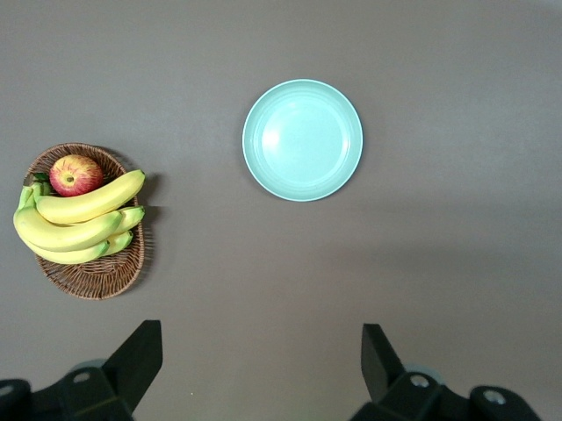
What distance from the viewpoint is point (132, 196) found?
0.553 m

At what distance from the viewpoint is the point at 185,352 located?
65.6cm

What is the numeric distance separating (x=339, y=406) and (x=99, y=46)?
0.789m

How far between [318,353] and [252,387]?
0.483ft

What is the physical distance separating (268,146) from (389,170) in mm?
213

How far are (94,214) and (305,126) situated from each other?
0.369 meters

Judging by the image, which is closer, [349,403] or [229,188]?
[229,188]

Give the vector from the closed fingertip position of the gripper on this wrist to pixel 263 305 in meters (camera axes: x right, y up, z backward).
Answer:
(-0.027, -0.108, -0.470)

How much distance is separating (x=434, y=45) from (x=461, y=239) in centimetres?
33.3

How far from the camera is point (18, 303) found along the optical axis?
653 millimetres

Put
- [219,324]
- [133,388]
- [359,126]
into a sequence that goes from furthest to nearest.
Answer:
[219,324], [359,126], [133,388]

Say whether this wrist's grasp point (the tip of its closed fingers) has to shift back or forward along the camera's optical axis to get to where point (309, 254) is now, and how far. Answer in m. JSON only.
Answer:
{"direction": "forward", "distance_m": 0.451}

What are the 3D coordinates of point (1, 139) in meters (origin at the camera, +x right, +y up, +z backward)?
(-0.504, 0.134, -0.602)

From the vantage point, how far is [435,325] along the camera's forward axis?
2.059 feet

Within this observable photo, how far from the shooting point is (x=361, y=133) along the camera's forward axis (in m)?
0.556

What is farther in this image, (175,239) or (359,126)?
(175,239)

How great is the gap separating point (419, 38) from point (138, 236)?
580mm

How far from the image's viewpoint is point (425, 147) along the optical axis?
0.579m

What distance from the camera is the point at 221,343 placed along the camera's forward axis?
650mm

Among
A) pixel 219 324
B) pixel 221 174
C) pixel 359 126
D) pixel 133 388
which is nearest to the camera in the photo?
pixel 133 388

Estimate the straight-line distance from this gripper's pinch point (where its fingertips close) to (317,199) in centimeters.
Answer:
42.7

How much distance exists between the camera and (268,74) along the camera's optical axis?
1.873 feet

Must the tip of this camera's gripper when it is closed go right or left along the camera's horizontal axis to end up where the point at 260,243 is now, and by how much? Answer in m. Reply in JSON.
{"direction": "left", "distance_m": 0.032}

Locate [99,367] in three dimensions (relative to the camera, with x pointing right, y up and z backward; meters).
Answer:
(-0.062, -0.052, -0.113)

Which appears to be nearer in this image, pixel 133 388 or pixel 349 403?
pixel 133 388

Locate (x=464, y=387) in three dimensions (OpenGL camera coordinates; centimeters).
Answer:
(34.4, -33.1, -64.4)

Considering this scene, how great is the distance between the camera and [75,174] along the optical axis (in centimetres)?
53.9
